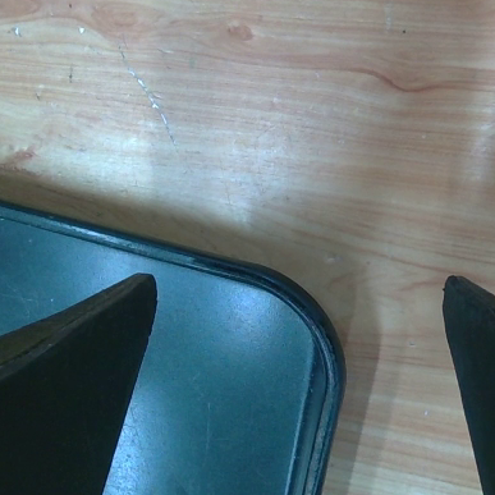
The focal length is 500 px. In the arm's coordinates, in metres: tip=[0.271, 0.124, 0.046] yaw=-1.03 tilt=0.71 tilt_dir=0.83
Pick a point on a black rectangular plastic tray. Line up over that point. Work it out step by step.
Black rectangular plastic tray: at (209, 367)
Spot straight below the gripper: (322, 259)
Error right in the image ≈ -0.048 m
Error up in the image ≈ -0.049 m
Image right, in the arm's axes = (cos(yaw), sin(yaw)) = (cos(-1.03), sin(-1.03)) = (0.515, -0.857)
Image up, in the arm's axes = (-sin(yaw), cos(yaw)) = (0.857, 0.515)
Move = error right × image right + error up × image up = -0.048 × (0.515, -0.857) + (-0.049) × (0.857, 0.515) = (-0.067, 0.016) m
Target = tip + move = (0.271, 0.124) + (-0.067, 0.016) = (0.204, 0.140) m
Distance to move = √((-0.067)² + 0.016²) = 0.069 m
Lined up before the move (within 0.02 m)? 0.069 ≥ 0.02, so no
